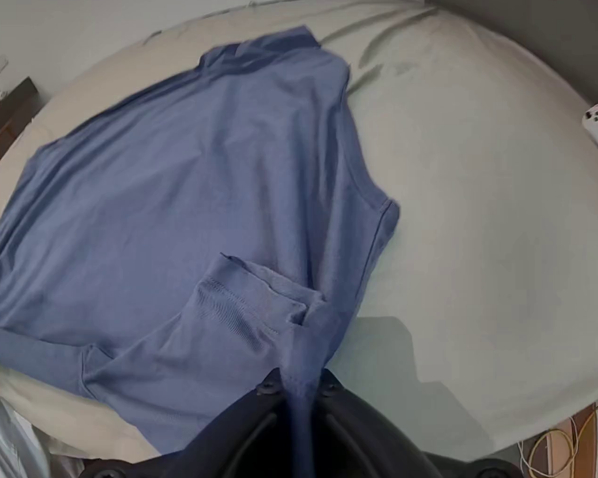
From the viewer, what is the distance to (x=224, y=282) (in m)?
0.153

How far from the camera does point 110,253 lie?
198 millimetres

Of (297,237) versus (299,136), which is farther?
(299,136)

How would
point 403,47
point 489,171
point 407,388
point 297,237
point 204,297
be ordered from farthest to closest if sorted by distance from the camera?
1. point 403,47
2. point 489,171
3. point 297,237
4. point 204,297
5. point 407,388

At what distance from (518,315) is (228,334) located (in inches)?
7.41

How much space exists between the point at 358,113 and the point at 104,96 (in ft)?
2.162

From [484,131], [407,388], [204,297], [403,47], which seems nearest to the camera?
[407,388]

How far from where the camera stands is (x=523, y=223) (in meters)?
0.168

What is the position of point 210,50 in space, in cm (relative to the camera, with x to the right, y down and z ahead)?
(-15.9, -34.5, 39.2)

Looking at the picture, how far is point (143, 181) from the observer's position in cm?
22.4

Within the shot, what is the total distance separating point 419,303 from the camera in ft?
0.493

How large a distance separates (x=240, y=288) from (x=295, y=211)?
66 mm

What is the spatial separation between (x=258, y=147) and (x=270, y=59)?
23.9 centimetres

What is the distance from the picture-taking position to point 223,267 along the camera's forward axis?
0.515ft

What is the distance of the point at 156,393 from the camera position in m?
0.135

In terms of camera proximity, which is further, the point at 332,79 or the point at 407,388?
the point at 332,79

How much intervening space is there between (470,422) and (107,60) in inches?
66.08

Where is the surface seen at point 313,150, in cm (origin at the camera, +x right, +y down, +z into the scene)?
(1.2, -7.5, 21.9)

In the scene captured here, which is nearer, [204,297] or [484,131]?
[204,297]

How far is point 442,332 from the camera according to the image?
13.8 centimetres

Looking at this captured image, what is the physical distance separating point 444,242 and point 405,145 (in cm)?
10.6

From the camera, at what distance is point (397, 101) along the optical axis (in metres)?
0.269

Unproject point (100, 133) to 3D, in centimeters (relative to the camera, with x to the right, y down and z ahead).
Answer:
(-31.6, -17.5, 32.9)
